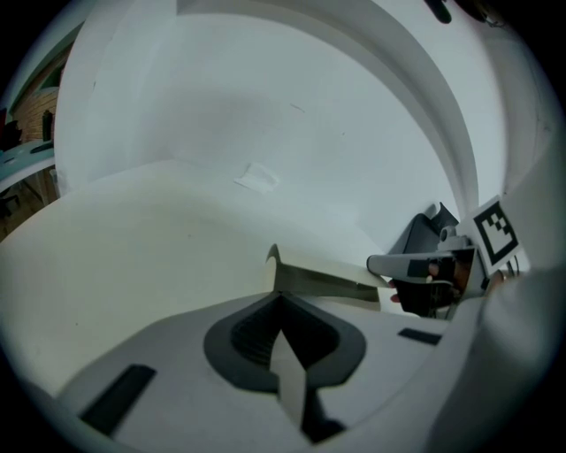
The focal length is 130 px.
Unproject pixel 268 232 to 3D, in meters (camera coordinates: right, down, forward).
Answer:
(-0.027, 0.011, 0.244)

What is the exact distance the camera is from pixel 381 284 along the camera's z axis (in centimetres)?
14.4

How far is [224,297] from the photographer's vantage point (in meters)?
0.116

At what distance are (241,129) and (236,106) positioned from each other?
7.4cm

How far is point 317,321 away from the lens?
0.065 m

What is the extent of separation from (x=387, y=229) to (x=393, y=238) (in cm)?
11.3

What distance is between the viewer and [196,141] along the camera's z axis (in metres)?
0.342

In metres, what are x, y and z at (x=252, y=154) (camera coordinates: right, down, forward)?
(-0.098, -0.231, 0.392)

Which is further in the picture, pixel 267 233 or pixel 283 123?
pixel 283 123

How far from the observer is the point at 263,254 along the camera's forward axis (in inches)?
7.53

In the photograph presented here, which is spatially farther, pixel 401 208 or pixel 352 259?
pixel 401 208

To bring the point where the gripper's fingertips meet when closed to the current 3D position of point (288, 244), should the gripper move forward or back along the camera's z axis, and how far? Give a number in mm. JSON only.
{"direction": "forward", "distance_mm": 127}

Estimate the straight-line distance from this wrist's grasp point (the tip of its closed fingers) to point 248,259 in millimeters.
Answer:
82

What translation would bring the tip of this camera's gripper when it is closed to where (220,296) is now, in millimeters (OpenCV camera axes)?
(-69, 16, 5)

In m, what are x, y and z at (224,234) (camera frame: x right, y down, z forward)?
(-0.087, 0.013, 0.188)

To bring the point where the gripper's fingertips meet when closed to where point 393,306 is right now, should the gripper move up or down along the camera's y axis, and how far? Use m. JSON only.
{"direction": "down", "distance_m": 0.104}

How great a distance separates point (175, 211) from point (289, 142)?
1.230 feet

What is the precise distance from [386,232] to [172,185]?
920 mm

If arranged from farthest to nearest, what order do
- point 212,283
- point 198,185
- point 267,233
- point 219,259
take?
point 198,185, point 267,233, point 219,259, point 212,283

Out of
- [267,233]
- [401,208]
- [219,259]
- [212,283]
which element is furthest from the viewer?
[401,208]

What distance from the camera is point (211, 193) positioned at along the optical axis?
0.889ft

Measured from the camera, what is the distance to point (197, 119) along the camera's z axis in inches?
12.05

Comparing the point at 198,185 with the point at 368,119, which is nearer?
the point at 198,185

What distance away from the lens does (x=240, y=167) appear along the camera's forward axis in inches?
16.13

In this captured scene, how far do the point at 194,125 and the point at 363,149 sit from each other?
58.5 cm

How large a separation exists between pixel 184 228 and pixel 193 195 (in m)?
0.107

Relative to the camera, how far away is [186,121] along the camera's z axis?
0.302 metres
